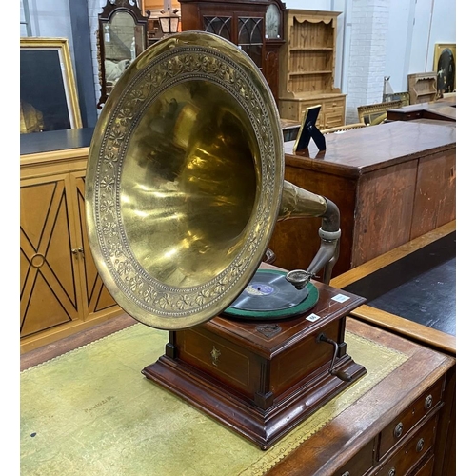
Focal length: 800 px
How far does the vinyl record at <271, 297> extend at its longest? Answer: 0.22 meters
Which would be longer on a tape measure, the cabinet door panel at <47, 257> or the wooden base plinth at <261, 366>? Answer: the cabinet door panel
